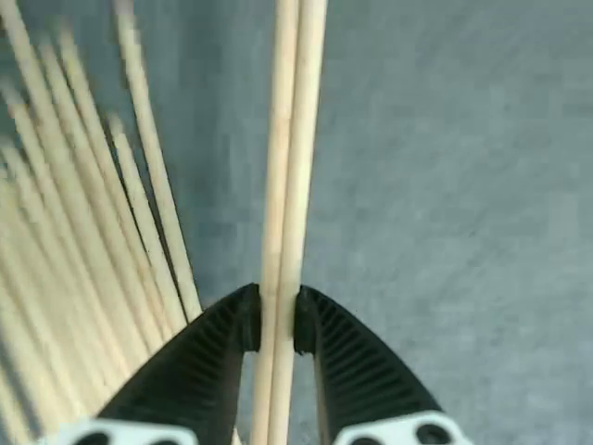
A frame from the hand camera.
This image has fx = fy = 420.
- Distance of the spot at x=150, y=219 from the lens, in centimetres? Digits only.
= 17.1
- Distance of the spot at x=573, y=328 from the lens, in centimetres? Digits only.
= 18.8
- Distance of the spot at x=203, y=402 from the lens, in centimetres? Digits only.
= 8.5
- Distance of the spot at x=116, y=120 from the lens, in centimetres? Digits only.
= 17.0
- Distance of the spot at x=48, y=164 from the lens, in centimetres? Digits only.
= 16.7
